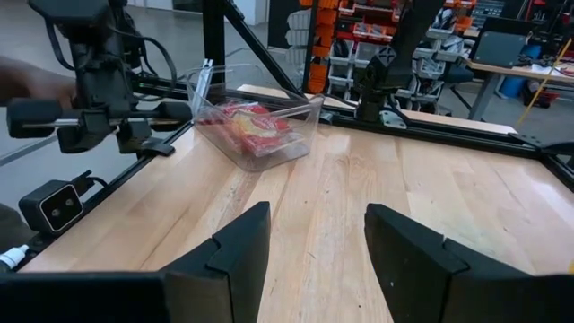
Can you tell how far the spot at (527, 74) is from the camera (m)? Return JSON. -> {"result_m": 1.75}
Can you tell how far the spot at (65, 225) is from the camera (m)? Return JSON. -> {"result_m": 0.33}
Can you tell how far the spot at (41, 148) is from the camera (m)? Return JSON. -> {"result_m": 1.95}
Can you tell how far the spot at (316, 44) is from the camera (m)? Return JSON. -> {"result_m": 2.49}
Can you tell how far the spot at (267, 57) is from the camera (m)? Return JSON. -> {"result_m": 0.62}
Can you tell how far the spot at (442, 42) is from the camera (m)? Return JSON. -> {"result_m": 1.88}
